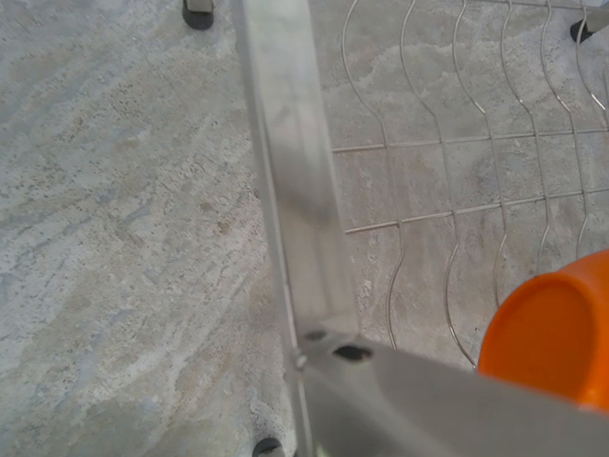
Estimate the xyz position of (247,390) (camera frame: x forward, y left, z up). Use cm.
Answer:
(20.3, 2.9, -8.2)

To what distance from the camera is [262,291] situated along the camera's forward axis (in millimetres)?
212

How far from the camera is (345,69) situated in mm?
241

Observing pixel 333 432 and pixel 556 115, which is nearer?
pixel 333 432

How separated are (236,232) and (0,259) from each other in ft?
0.339

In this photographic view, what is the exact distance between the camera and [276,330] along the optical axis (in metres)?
0.211

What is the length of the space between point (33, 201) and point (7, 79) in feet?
0.180

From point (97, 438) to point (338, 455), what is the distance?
17.0 cm

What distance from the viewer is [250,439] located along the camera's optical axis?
200mm

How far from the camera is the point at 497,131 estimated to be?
27.0 centimetres

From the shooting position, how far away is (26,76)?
0.197m

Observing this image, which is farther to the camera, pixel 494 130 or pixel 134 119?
pixel 494 130

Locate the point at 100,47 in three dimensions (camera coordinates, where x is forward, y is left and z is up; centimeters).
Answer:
(20.8, 10.2, 8.6)

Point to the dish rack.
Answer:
[281,76]

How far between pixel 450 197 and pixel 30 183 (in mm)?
234

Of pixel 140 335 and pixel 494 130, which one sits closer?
pixel 140 335

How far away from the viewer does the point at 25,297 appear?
185 millimetres

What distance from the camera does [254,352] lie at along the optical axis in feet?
0.677
